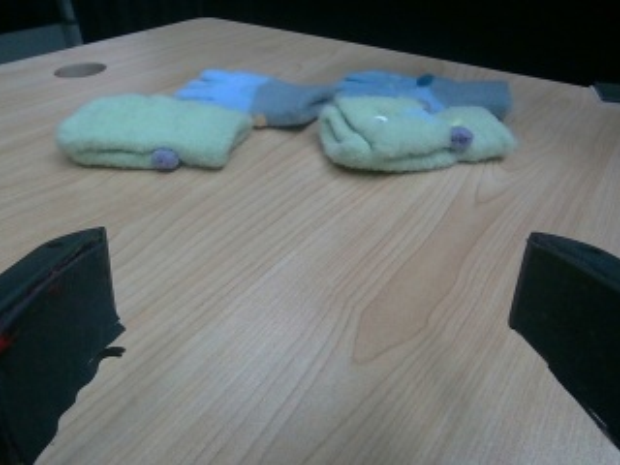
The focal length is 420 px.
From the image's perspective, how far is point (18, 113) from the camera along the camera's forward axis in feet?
1.03

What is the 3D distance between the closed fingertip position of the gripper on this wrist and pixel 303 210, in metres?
0.11

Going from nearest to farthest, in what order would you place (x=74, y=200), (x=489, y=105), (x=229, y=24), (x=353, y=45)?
(x=74, y=200) < (x=489, y=105) < (x=353, y=45) < (x=229, y=24)

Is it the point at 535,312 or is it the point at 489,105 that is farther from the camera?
the point at 489,105

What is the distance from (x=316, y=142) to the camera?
288 millimetres

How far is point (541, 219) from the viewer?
0.747 ft

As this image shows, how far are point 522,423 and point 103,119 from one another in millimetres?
263

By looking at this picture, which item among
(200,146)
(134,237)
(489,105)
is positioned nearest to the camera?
(134,237)

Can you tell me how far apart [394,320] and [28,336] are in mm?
133

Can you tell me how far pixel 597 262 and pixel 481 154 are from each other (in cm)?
20.8

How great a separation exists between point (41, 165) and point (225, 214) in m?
0.13

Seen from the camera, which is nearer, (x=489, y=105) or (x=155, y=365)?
(x=155, y=365)

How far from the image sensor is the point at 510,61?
0.46m

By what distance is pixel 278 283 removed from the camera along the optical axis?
0.590ft

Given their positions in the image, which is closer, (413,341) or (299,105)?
(413,341)

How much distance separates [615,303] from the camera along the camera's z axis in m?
0.07

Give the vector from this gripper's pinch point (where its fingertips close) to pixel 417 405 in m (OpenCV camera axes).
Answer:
(0.035, 0.049, 0.026)

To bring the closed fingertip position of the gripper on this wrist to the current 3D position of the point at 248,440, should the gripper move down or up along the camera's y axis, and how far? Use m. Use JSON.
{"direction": "down", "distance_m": 0.056}

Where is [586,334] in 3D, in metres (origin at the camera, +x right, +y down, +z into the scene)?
(0.048, 0.018, 0.078)

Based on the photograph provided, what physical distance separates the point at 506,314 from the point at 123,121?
0.23 metres

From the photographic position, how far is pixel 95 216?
211 mm

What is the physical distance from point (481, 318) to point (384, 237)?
5.9 centimetres

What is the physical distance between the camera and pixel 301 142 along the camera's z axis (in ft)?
0.94

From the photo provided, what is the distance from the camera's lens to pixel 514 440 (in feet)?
0.43

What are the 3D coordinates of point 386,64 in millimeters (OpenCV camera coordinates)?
(76, -169, 431)

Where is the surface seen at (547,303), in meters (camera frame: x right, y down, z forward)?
(0.046, 0.014, 0.087)

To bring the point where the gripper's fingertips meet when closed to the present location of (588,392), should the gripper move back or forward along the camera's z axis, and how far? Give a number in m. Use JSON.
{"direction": "back", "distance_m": 0.036}
